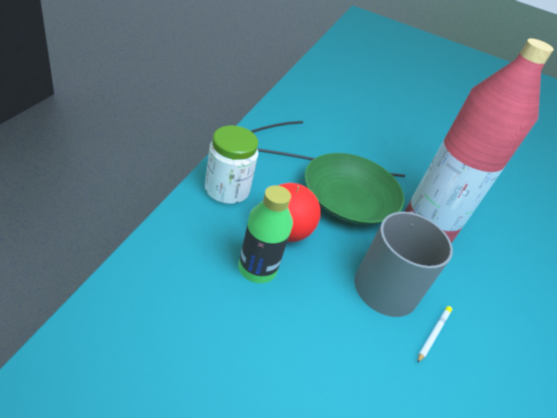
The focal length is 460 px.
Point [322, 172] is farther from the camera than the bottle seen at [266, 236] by 23.1 centimeters.
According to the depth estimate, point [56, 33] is 214.5 centimeters from the camera.
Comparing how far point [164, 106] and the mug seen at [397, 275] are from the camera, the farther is point [164, 106].
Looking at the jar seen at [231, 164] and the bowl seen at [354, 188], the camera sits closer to the jar.
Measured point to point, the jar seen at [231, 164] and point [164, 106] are 137.6 centimeters apart.
